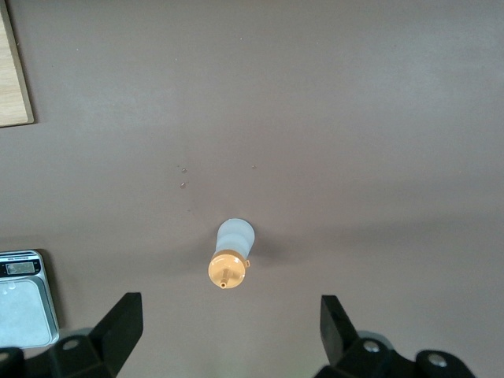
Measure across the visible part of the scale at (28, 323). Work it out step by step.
Real size: about 19.8 cm
Opposite edges: (29, 250), (29, 347)
Apparent size = 347 - 250 = 97 px
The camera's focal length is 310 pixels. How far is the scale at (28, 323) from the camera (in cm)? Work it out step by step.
Depth = focal length * real size / apparent size = 310 * 19.8 / 97 = 63.3 cm
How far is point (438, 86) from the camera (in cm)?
52.6
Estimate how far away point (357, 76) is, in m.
0.53
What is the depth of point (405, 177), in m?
0.56
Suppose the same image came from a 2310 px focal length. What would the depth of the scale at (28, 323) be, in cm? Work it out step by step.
Depth = focal length * real size / apparent size = 2310 * 19.8 / 97 = 471.5 cm
